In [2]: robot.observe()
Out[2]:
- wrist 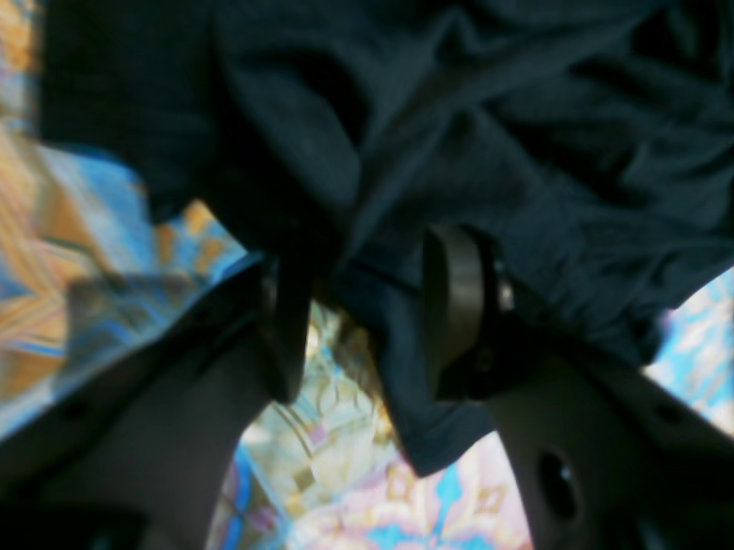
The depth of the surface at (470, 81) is 0.138m.
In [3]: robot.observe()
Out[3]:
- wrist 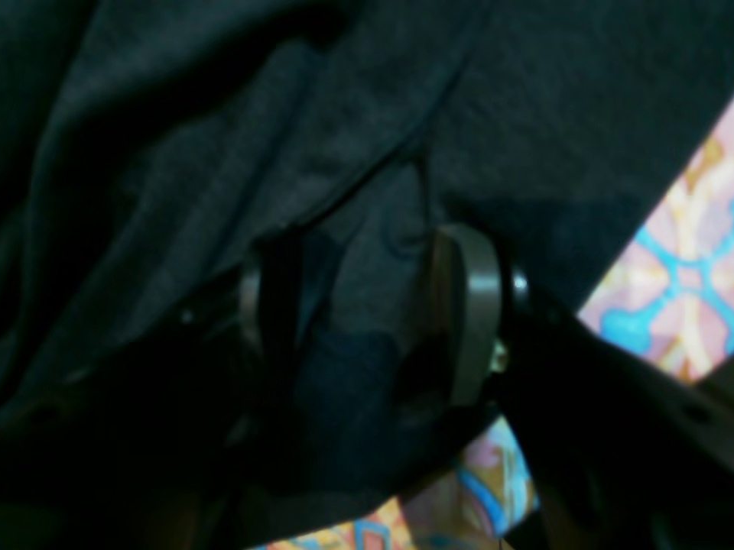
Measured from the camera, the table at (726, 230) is 0.102m away.
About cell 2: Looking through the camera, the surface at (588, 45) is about 0.145m away.
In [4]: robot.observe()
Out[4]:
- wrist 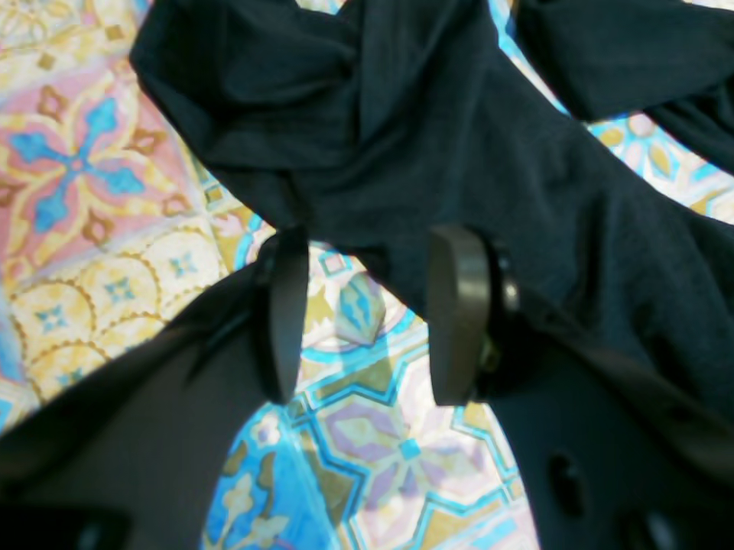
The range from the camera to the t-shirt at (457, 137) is 0.207m.
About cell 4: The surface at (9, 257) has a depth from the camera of 0.183m.
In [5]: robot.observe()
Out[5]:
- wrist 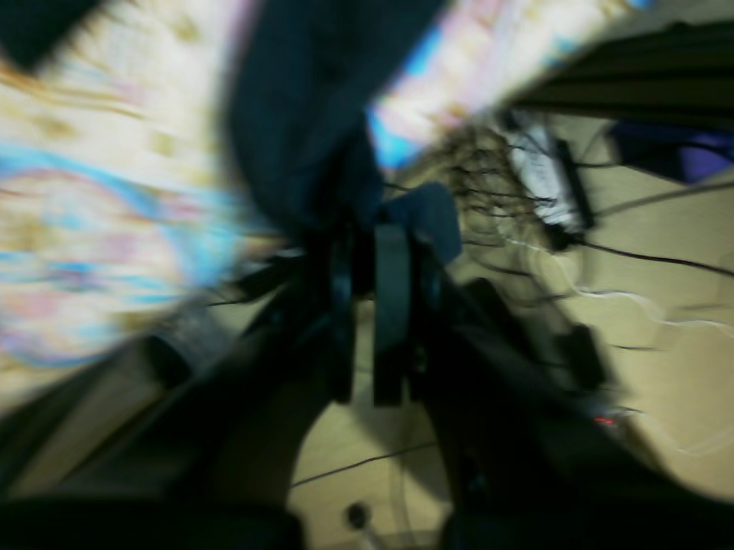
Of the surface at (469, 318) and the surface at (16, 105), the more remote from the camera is the surface at (16, 105).
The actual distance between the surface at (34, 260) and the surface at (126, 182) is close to 0.048m.
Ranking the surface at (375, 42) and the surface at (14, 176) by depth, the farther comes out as the surface at (14, 176).
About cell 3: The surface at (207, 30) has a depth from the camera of 0.105m.
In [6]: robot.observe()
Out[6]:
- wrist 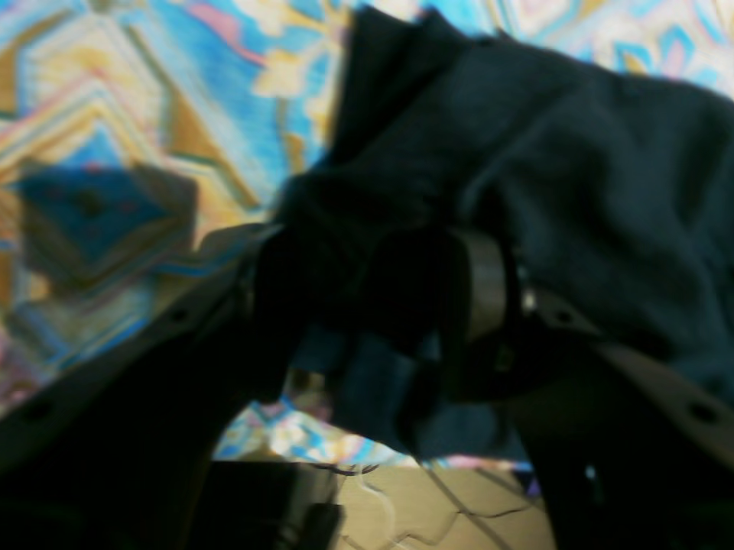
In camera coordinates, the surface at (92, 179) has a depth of 0.124m.
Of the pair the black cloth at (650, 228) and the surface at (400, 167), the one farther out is the black cloth at (650, 228).
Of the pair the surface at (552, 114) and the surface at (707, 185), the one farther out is the surface at (707, 185).
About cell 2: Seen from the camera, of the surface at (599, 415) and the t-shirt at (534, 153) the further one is the t-shirt at (534, 153).
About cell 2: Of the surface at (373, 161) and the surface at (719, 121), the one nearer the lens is the surface at (373, 161).
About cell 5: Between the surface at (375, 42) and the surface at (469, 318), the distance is 0.084m.
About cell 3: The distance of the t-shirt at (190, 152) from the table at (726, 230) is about 0.140m.
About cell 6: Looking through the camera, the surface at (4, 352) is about 0.130m away.
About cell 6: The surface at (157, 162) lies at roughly 0.127m from the camera.
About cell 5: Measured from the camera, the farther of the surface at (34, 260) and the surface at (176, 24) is the surface at (34, 260).
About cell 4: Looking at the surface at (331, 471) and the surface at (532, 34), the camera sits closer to the surface at (331, 471).
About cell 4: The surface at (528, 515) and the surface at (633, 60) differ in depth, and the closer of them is the surface at (528, 515).
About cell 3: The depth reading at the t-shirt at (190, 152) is 0.112m.
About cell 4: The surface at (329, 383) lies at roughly 0.183m from the camera.
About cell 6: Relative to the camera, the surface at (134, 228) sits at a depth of 0.130m.
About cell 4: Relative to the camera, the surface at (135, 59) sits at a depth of 0.202m.
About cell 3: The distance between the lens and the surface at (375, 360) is 0.104m.
